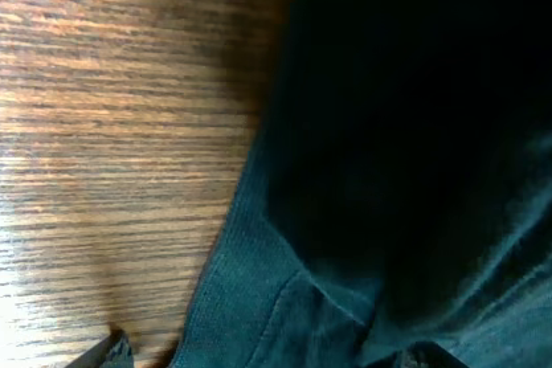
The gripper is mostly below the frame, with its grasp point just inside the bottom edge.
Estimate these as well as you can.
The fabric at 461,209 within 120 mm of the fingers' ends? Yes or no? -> Yes
